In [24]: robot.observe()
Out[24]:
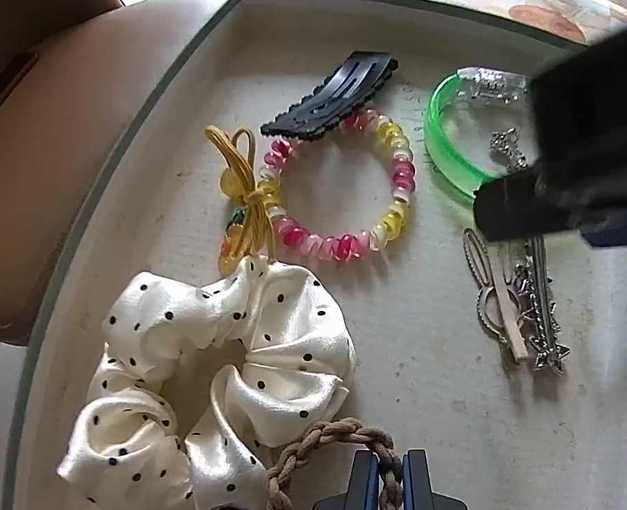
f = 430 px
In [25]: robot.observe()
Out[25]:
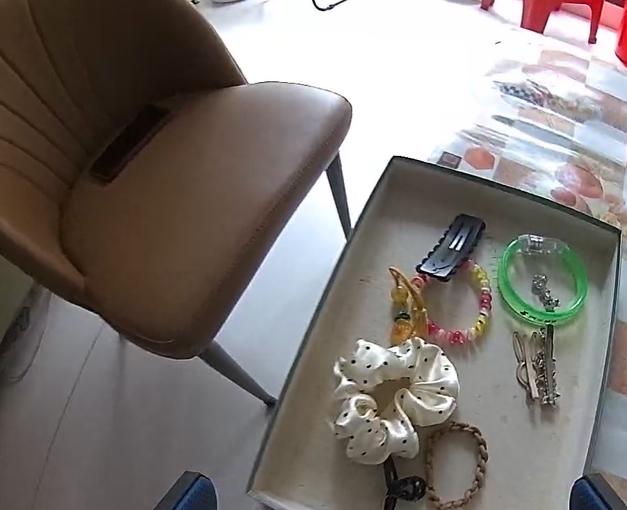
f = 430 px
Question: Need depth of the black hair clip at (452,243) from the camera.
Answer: 0.335 metres

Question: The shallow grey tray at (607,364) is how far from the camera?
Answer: 0.243 metres

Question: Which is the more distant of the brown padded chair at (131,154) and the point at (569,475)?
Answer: the brown padded chair at (131,154)

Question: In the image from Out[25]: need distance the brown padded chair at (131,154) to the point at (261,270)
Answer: 0.467 metres

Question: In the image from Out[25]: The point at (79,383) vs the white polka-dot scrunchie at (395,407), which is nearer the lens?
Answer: the white polka-dot scrunchie at (395,407)

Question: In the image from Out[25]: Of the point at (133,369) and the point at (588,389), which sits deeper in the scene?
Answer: the point at (133,369)

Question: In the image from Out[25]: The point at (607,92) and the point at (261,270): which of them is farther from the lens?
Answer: the point at (261,270)

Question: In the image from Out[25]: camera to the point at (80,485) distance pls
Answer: 0.864 metres

